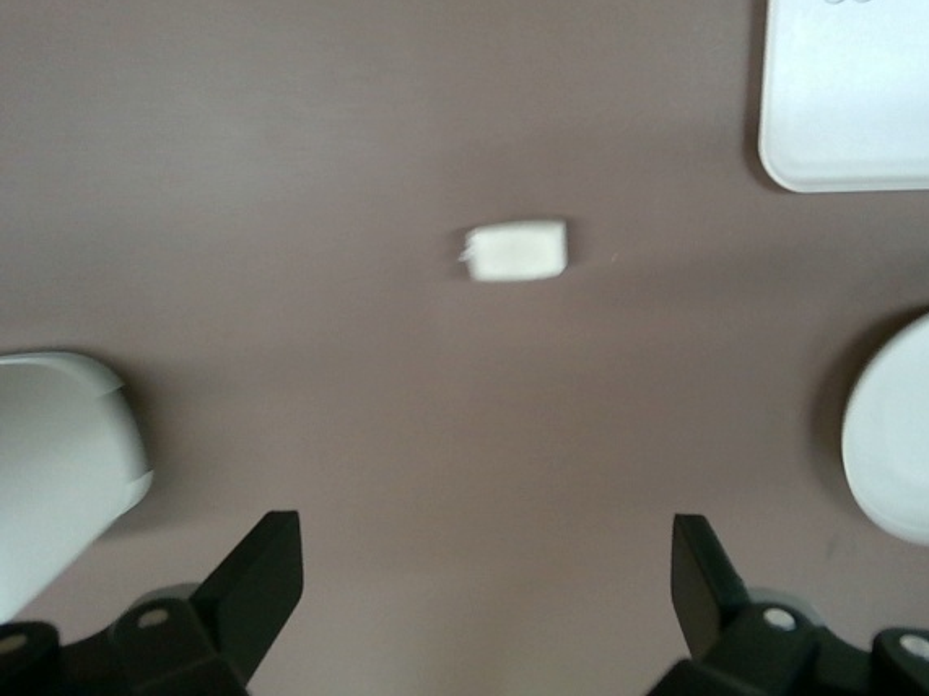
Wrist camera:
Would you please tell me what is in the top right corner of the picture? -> It is a white, flat object with a rounded corner, only partly in view.
Vertically, in the tool's frame, how far is it from the tool tip's line to the point near (519, 249)? Answer in a sentence. -> That's 8.1 cm up, gripper frame.
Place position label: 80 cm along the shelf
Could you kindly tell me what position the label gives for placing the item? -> The label gives 80 cm along the shelf.
How far to the side of the end effector does the point near (519, 249) lie? Tell me briefly. -> 0.6 cm right, approximately.
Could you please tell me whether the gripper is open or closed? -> The gripper is open.
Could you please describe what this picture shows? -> A black two-fingered gripper is held over a plain brownish-grey surface with a small white block-like object near the middle and larger white objects partly in view at the left and right edges.
